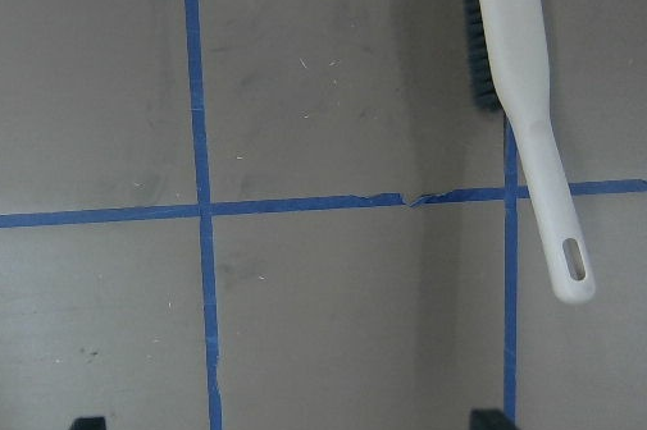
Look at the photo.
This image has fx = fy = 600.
What size is the brush handle @ (572, 278) along its longest edge?
A: 2.7 in
B: 4.8 in
C: 8.6 in
B
